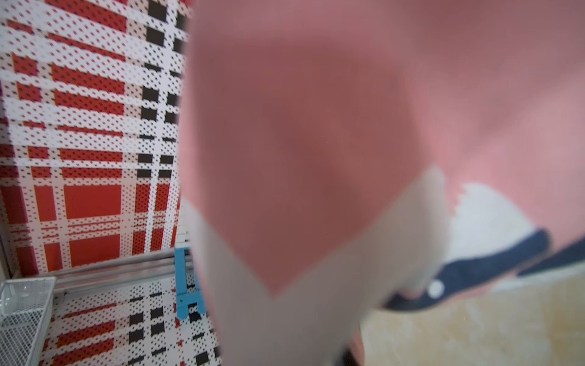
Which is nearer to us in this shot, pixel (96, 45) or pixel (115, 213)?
pixel (96, 45)
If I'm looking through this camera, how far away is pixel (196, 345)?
405 millimetres
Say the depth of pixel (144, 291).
439 millimetres
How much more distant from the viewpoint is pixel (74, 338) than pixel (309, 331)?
288 millimetres
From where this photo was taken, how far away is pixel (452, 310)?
226 millimetres
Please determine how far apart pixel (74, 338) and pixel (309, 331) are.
529 millimetres
